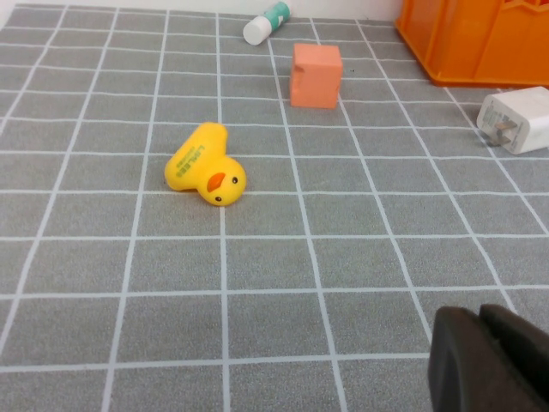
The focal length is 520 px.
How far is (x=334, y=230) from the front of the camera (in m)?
0.307

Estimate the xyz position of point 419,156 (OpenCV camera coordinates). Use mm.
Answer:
(107, -41, 375)

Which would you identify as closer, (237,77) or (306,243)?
(306,243)

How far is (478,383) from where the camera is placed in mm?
80

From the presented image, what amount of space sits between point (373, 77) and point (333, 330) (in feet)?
0.947

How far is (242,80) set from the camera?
446 millimetres

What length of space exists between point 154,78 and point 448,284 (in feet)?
0.949

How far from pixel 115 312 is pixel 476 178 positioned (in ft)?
0.828

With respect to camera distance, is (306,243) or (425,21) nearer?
(306,243)

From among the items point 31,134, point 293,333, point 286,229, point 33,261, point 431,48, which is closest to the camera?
point 293,333

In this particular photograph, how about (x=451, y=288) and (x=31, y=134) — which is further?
(x=31, y=134)

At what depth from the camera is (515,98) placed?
1.296ft

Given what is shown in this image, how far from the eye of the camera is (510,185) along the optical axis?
0.357 meters

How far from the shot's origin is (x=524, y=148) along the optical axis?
0.382 metres

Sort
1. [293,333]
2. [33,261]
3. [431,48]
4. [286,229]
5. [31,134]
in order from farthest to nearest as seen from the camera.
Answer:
[431,48], [31,134], [286,229], [33,261], [293,333]

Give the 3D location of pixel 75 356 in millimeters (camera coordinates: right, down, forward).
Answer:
(-87, 63, 231)

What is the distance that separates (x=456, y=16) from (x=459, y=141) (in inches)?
4.33

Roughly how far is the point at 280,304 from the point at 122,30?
36.3cm

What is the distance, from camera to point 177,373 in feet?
0.749

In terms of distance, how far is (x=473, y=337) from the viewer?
9.4cm

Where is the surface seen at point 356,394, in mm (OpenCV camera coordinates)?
(37, 79, 228)

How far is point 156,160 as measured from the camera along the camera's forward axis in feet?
1.135

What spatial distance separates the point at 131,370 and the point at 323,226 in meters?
0.137
